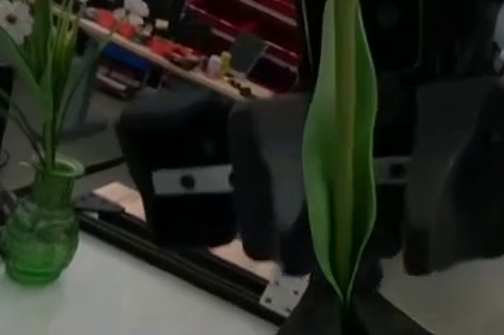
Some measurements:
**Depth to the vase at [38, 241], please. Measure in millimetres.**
461 mm

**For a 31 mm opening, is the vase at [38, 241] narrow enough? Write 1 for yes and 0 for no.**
0

